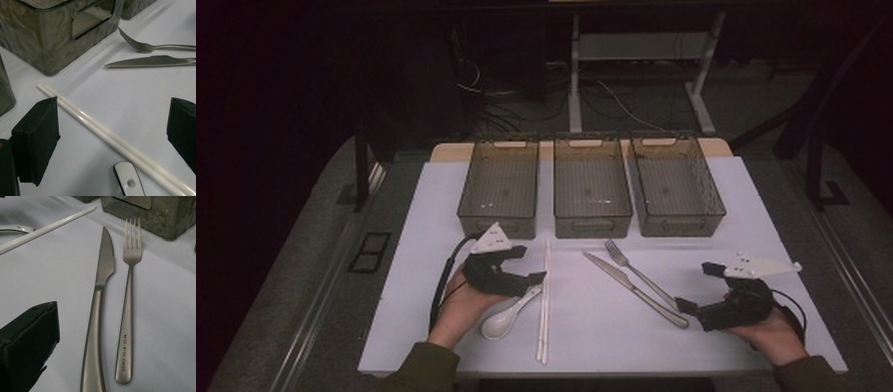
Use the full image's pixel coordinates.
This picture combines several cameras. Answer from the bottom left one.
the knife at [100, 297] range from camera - 18.3 centimeters
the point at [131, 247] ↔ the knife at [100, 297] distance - 8.7 centimeters
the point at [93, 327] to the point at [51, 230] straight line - 19.8 centimeters
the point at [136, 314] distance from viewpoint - 16.4 centimeters
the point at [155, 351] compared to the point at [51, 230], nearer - The point at [155, 351]
